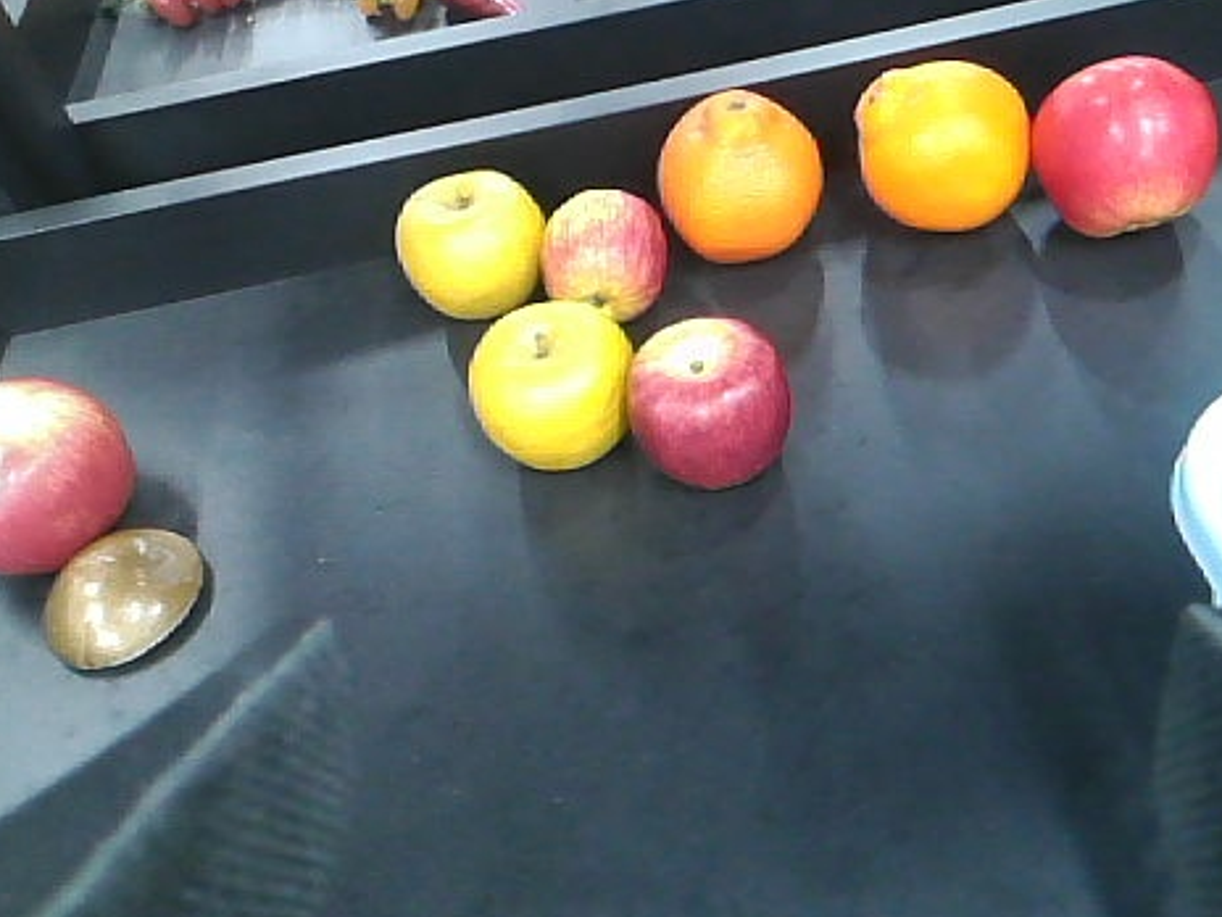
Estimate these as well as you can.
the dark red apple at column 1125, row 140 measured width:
9.3 centimetres.
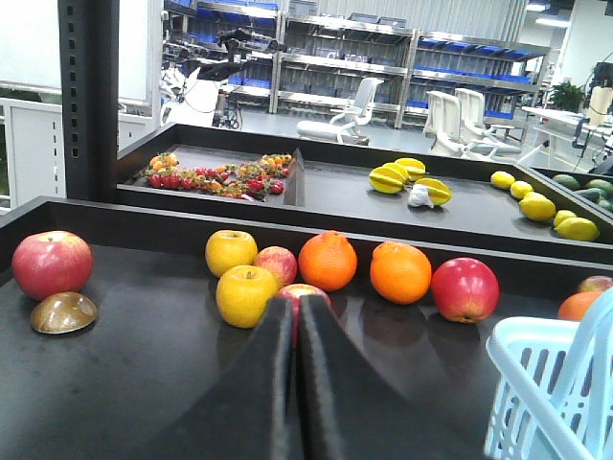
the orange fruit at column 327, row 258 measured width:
8.9 centimetres.
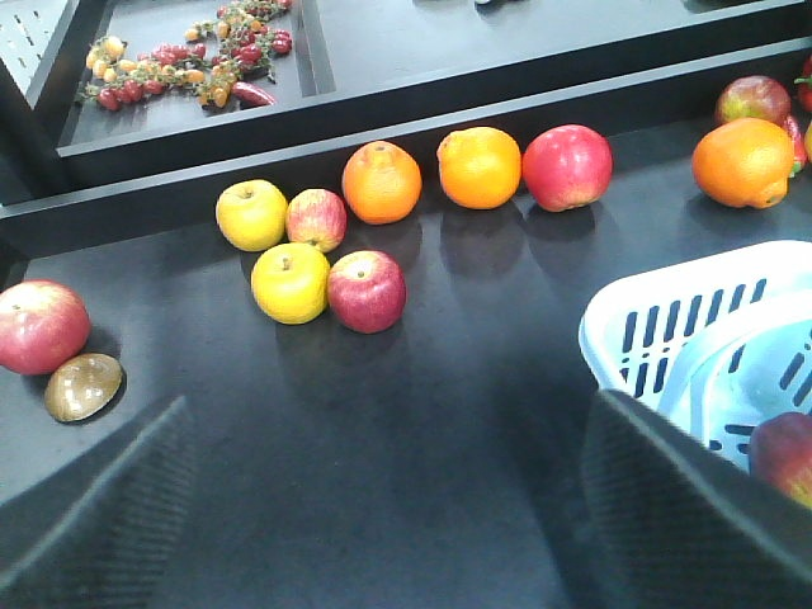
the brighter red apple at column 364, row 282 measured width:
7.5 centimetres.
